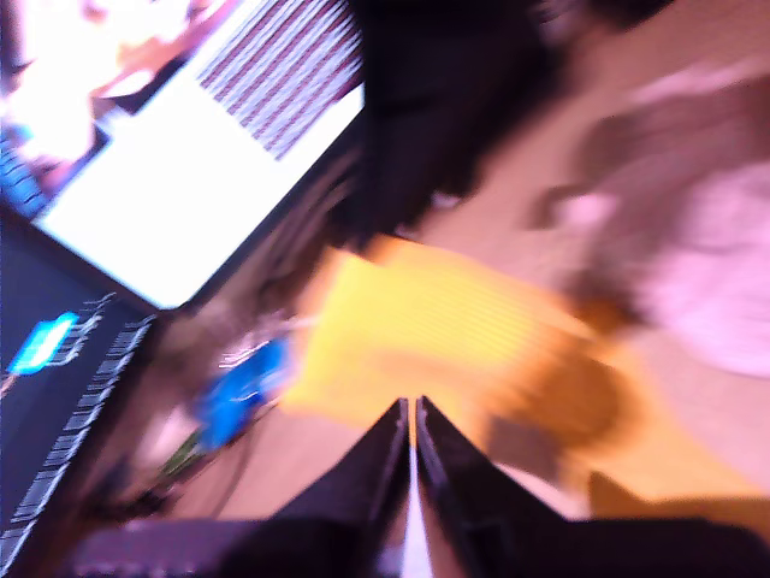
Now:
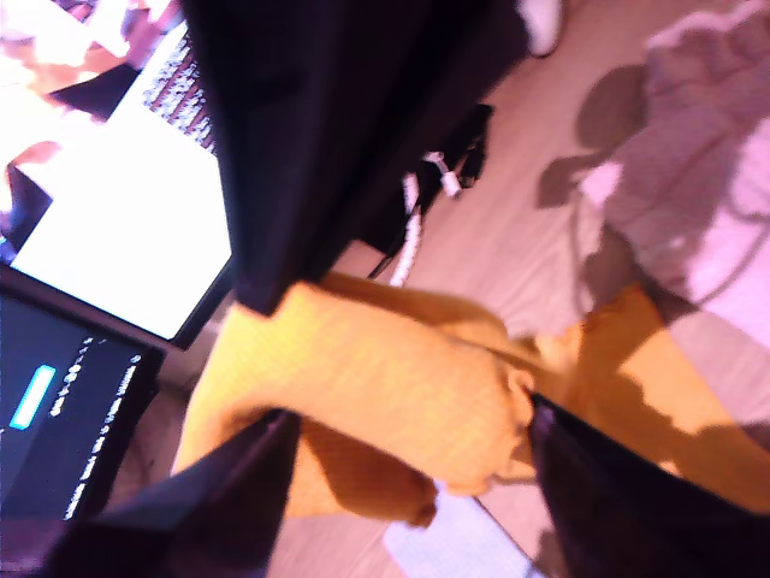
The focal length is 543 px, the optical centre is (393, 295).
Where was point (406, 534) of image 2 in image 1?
hidden
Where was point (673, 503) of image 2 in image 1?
on the gripper
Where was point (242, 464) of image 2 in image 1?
on the gripper
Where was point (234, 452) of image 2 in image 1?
on the gripper
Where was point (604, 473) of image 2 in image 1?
on the gripper
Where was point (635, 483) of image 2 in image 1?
on the gripper
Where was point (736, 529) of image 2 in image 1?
on the gripper
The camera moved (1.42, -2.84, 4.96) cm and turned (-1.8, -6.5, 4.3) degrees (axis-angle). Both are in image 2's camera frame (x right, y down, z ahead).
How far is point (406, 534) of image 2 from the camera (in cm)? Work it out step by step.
Match in image 1: hidden, so can't triangulate
Estimated depth ~ 37.6 cm
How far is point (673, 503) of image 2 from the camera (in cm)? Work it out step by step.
Match in image 1: it moves with the camera, so can't triangulate
Estimated depth ~ 8.2 cm
